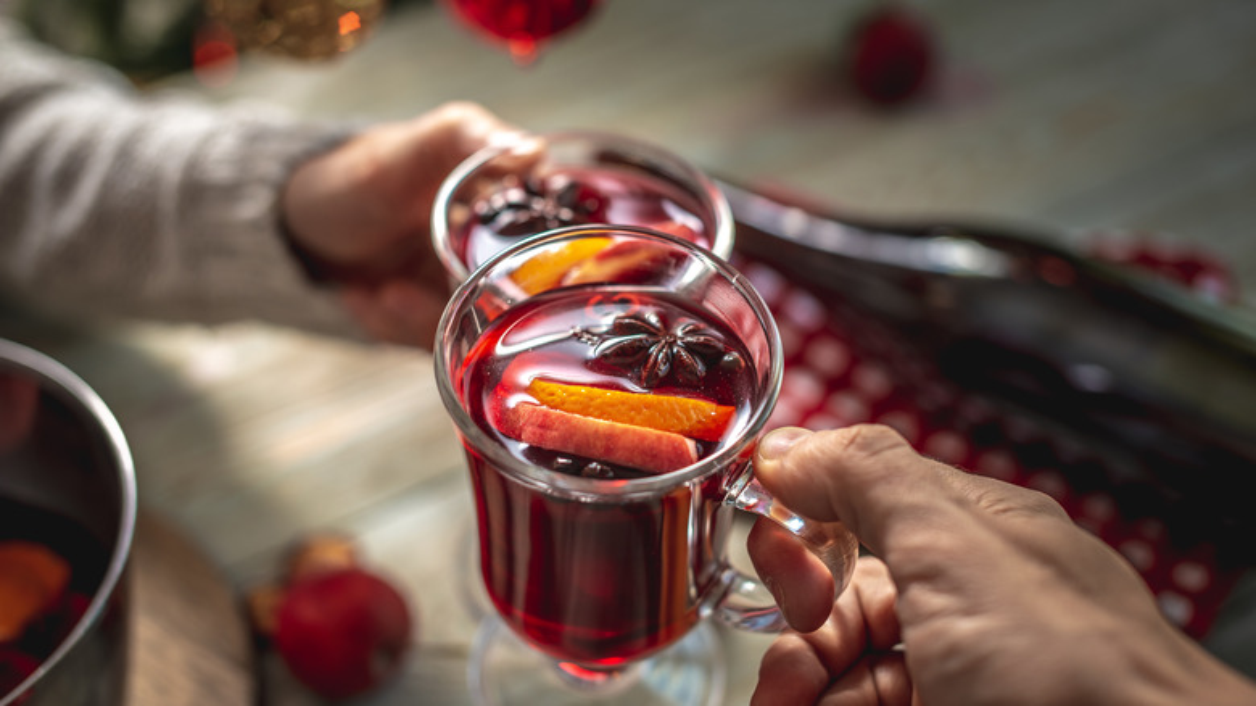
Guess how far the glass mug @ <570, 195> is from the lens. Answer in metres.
around 0.422 metres

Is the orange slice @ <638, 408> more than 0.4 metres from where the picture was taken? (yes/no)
no

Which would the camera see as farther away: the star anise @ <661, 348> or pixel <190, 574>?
pixel <190, 574>

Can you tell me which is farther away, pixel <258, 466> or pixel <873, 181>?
pixel <873, 181>

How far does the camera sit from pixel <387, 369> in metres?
around 0.537 metres

